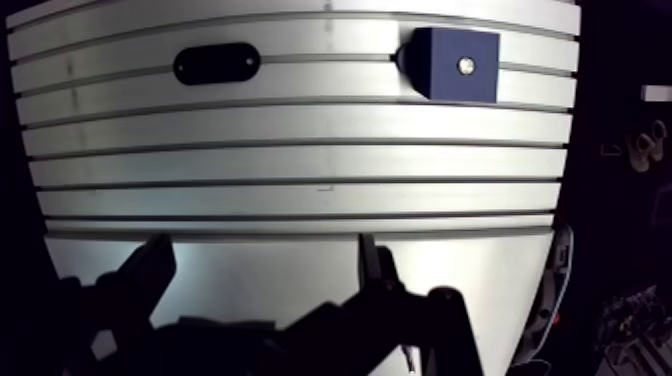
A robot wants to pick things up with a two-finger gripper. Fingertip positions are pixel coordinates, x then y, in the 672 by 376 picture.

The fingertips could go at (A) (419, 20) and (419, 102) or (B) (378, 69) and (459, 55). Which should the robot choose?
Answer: A

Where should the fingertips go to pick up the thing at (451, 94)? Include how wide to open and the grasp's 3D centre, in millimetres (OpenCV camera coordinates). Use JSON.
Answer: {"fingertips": [[445, 103], [447, 21]], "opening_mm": 90, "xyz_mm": [121, -143, 375]}

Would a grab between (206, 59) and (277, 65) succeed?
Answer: No

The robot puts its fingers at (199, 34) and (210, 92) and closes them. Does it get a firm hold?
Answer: Yes

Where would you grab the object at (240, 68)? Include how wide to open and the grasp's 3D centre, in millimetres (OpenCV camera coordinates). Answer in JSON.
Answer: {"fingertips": [[216, 35], [219, 89]], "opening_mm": 65, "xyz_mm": [-131, -156, 408]}

